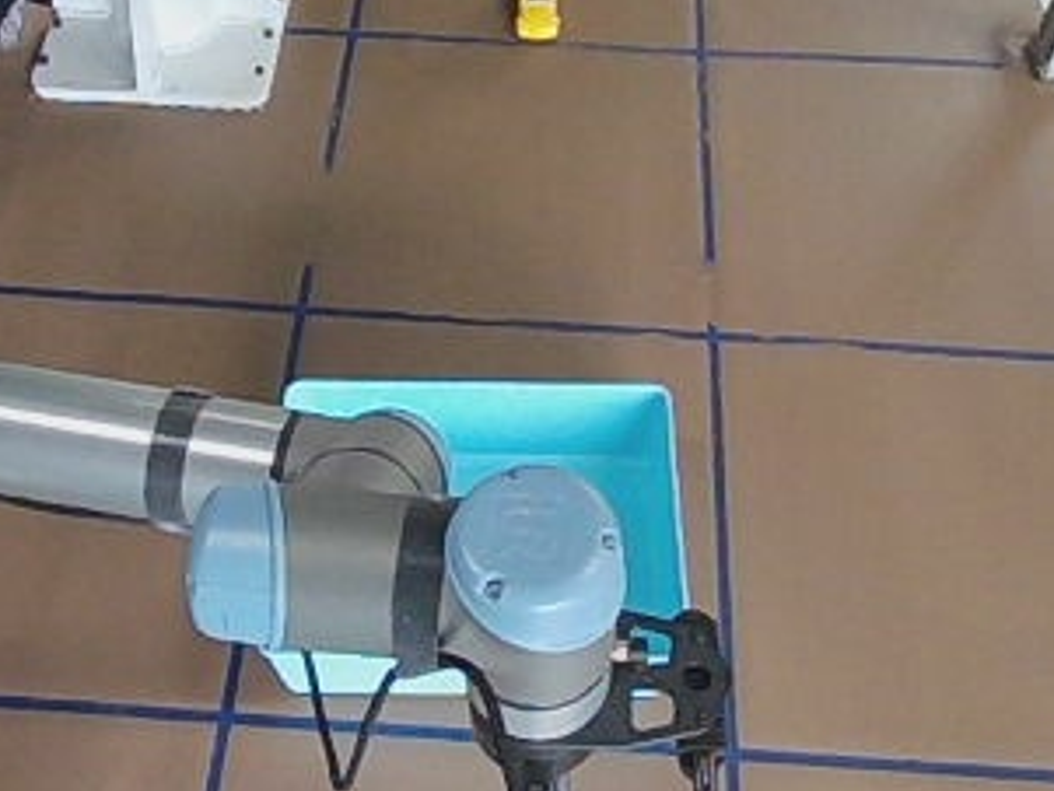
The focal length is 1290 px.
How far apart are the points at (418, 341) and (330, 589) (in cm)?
67.7
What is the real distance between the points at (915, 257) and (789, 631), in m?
0.440
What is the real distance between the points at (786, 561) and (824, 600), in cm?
4.5
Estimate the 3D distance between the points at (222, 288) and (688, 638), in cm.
72.2
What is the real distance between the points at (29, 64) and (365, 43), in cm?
37.6
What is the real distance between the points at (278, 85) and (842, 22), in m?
0.652
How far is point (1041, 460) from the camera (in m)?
1.159
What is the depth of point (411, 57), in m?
1.460
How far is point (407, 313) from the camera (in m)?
1.257
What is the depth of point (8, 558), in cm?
110.6
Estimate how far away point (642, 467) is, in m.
1.152
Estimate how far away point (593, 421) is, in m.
1.130
